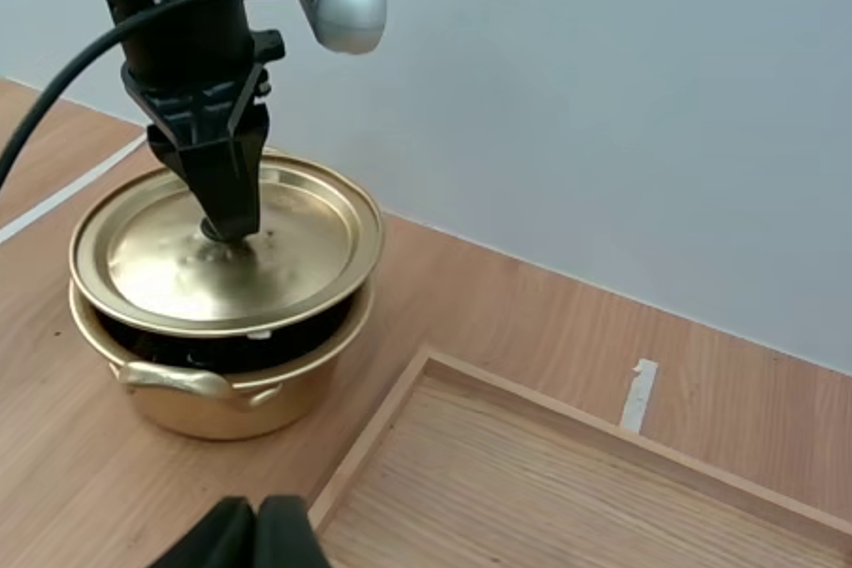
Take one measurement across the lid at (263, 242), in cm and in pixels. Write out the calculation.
Real size ≈ 16.6 cm
Opposite edges: (71, 272), (381, 224)
Size in the image = √((381 − 71)² + (272 − 224)²) = 314 px
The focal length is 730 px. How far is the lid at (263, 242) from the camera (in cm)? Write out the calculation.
Distance from the camera = focal length × real size ÷ size in the image = 730 × 16.6 ÷ 314 = 38.6 cm
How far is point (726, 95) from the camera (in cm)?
41.5
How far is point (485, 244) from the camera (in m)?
0.56
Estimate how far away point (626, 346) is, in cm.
49.1
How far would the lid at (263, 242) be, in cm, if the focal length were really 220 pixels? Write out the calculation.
Distance from the camera = focal length × real size ÷ size in the image = 220 × 16.6 ÷ 314 = 11.6 cm
